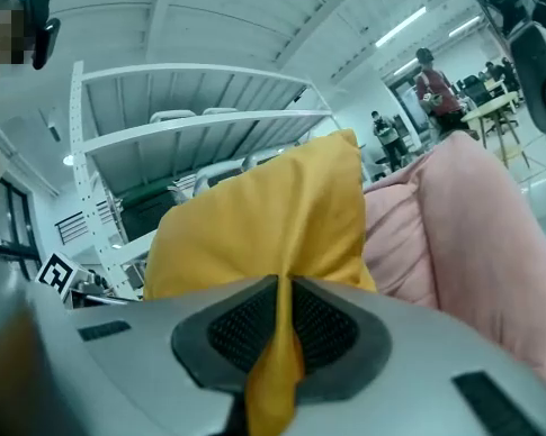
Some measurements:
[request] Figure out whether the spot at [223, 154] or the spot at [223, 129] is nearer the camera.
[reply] the spot at [223, 129]
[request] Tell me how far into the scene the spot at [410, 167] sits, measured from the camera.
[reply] approx. 24.1cm
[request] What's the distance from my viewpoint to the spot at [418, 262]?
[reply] approx. 22.5cm
